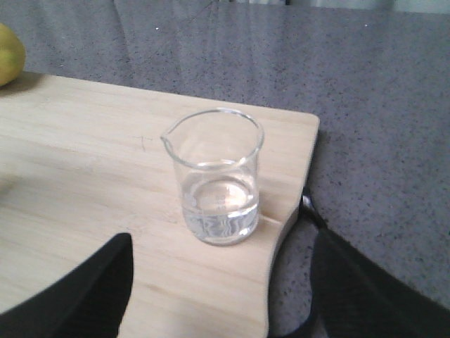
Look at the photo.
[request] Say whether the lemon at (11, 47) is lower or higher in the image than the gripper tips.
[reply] In the image, the lemon at (11, 47) appears higher than the gripper tips.
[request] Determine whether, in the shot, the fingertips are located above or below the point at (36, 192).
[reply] In the shot, the fingertips are below the point at (36, 192).
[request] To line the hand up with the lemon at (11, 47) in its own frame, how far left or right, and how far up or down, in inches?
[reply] It's 7.7in left and 2.2in up.
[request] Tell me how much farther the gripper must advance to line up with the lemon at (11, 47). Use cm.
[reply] Close to 24.0cm.
